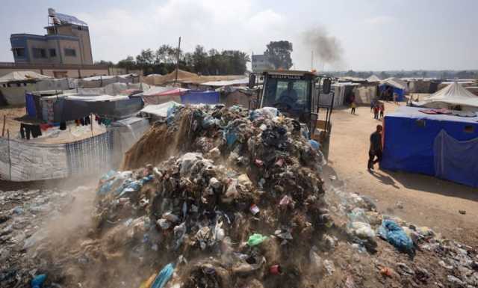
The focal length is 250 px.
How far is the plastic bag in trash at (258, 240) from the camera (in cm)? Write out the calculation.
Edges: (248, 245), (266, 235)
True size ≈ 27.6 cm
Apparent size = √((266 − 248)² + (245 − 235)²) = 21 px
Depth = focal length × true size / apparent size = 250 × 27.6 / 21 = 328.6 cm
